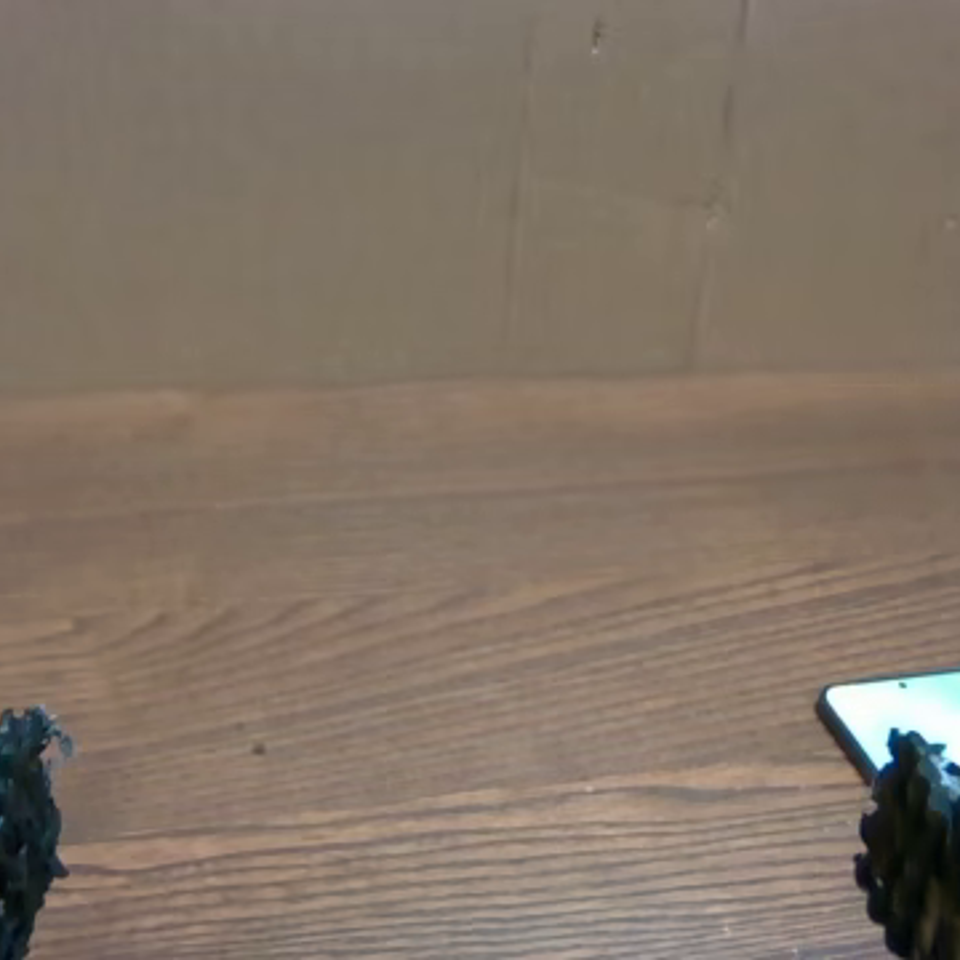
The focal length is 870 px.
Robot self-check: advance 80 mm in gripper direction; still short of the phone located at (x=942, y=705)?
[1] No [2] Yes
[2] Yes
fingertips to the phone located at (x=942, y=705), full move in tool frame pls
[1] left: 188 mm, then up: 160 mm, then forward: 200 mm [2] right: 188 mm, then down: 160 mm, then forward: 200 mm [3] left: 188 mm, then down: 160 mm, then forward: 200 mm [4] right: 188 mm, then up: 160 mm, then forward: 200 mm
[2] right: 188 mm, then down: 160 mm, then forward: 200 mm
